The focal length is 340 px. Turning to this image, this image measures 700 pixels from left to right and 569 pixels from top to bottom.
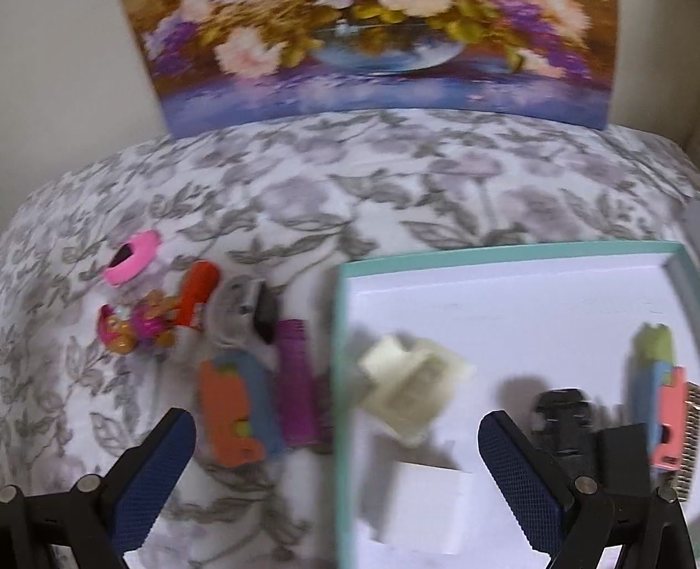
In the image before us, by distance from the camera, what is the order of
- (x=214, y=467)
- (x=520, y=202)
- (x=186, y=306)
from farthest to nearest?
(x=520, y=202), (x=186, y=306), (x=214, y=467)

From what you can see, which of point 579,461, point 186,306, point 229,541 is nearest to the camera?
point 579,461

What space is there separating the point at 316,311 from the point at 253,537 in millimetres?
149

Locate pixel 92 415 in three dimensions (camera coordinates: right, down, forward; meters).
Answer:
(-0.204, 0.100, 0.198)

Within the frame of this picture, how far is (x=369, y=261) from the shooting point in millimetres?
202

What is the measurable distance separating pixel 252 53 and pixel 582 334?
16.69 inches

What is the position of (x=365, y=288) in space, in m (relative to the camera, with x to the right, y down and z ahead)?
(0.010, 0.003, 0.220)

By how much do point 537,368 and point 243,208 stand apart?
0.842 ft

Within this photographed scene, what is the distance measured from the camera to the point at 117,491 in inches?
2.17

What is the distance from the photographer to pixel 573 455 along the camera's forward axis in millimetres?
127

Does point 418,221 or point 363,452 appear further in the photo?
point 418,221

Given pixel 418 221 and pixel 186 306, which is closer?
pixel 186 306

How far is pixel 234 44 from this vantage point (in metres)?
0.31

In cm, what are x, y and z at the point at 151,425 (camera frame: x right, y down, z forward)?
(-13.7, 9.5, 19.1)

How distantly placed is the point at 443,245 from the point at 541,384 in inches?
4.66

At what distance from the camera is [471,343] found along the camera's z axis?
0.19 meters

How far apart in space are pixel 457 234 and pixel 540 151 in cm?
16.2

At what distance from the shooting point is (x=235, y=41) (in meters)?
0.31

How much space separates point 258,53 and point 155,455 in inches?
16.00

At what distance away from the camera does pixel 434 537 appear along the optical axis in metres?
0.12

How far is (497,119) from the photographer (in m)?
0.33

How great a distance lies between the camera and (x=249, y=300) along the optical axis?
0.651 feet

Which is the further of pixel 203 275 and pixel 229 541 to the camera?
pixel 203 275
